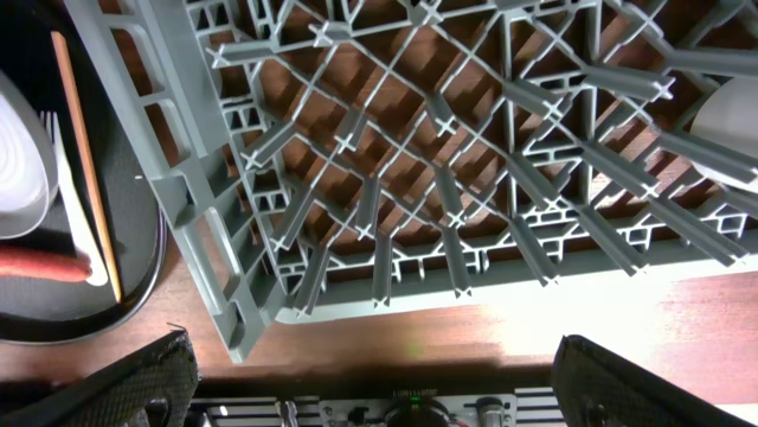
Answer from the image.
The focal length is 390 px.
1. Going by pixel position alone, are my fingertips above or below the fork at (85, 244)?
Below.
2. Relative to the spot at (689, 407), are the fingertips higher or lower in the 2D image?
Higher.
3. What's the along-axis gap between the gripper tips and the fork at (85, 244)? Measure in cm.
23 cm.
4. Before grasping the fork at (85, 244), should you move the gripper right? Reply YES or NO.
NO.
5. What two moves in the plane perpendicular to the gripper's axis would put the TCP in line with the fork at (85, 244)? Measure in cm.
Left: 26 cm, down: 10 cm.
